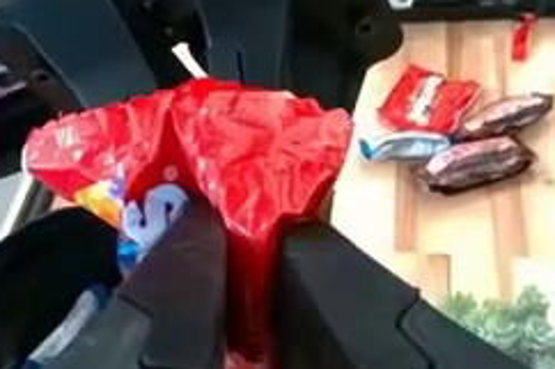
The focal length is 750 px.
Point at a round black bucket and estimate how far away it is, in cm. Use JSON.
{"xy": [51, 260], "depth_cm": 57.6}
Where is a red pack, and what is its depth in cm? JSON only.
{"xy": [430, 99], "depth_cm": 68.5}
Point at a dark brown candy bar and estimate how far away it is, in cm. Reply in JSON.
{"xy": [480, 163], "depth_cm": 60.9}
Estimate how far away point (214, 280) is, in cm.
7.9
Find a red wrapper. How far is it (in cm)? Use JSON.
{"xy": [225, 140], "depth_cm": 10.6}
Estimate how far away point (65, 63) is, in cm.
14.9
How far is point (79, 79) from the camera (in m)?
0.149
